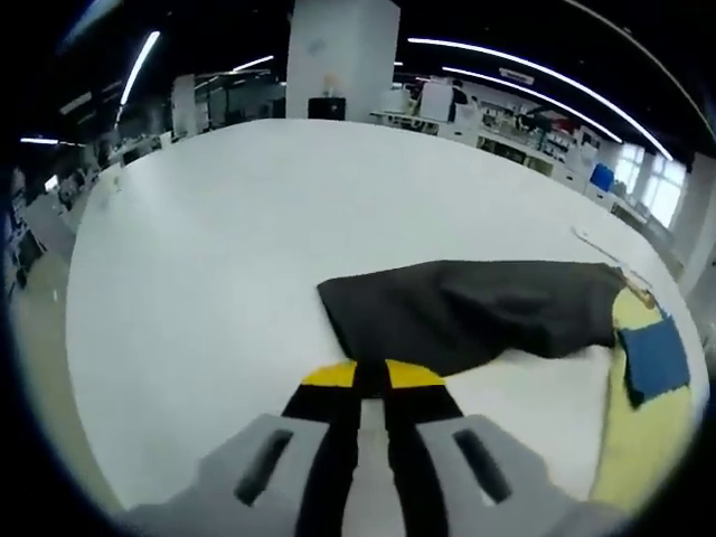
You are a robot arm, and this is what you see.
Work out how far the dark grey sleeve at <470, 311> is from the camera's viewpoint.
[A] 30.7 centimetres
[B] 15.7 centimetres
B
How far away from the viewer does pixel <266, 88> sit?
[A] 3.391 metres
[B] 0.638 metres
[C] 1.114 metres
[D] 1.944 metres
A
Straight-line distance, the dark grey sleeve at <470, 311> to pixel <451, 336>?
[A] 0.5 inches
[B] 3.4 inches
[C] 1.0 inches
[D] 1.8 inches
C
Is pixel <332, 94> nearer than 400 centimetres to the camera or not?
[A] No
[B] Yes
B
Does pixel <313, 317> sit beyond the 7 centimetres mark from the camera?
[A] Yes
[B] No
A
